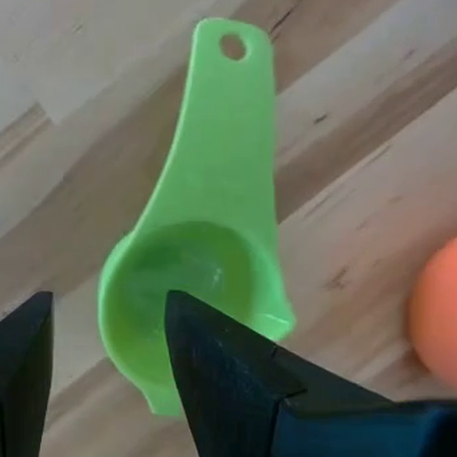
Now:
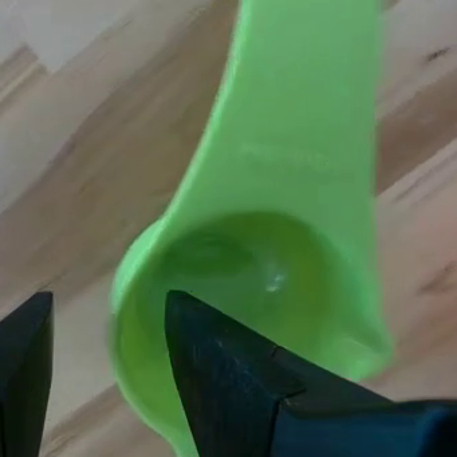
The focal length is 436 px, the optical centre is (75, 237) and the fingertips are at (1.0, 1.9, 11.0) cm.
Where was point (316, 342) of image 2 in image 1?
[248, 318]
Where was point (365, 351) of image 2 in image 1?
[279, 323]
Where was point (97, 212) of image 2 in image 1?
[86, 227]
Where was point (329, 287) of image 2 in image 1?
[251, 276]
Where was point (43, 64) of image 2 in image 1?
[50, 118]
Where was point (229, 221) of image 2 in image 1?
[182, 230]
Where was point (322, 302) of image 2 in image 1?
[248, 288]
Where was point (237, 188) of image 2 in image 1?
[184, 205]
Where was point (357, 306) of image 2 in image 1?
[271, 290]
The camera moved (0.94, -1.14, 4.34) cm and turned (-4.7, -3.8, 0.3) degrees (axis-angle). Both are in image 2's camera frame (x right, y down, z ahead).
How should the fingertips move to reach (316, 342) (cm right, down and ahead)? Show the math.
In image 1: (248, 318)
Lens distortion: small
With the camera's turn undone = (248, 318) rotated by (4.7, 3.8, -0.3) degrees = (280, 282)
Shift in y = 282 - 342 = -60 px
Pixels from centre = 282 - 237 = 45 px
Depth = (focal length · move down - pixels from centre · move ahead) / shift = (436 · (-1.14) - 45 · 4.34) / (-60) = (-497.04 - 195.3) / (-60) = -692.34 / (-60) = 11.5 cm
Right of the camera = (x - centre x) · depth / focal length = (316 - 75) · 11.5 / 436 = 6.4 cm
Down from the camera = (y - centre y) · depth / focal length = (342 - 237) · 11.5 / 436 = 2.8 cm
From the fingertips = (right, down, depth) - fingertips = (6.4, 2.8, 11.5) - (1.0, 1.9, 11.0) = (5.4, 0.9, 0.5) cm
Between the fingers? no
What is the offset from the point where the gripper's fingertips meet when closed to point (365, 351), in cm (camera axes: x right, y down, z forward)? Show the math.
In image 1: (279, 323)
Lens distortion: small
With the camera's turn undone = (279, 323) rotated by (4.7, 3.8, -0.3) degrees = (313, 287)
Shift in y = 287 - 351 = -64 px
Pixels from centre = 287 - 237 = 50 px
Depth = (focal length · move down - pixels from centre · move ahead) / shift = (436 · (-1.14) - 50 · 4.34) / (-64) = (-497.04 - 217) / (-64) = -714.04 / (-64) = 11.2 cm
Right of the camera = (x - centre x) · depth / focal length = (365 - 75) · 11.2 / 436 = 7.4 cm
Down from the camera = (y - centre y) · depth / focal length = (351 - 237) · 11.2 / 436 = 2.9 cm
From the fingertips = (right, down, depth) - fingertips = (7.4, 2.9, 11.2) - (1.0, 1.9, 11.0) = (6.4, 1.0, 0.2) cm
Between the fingers? no
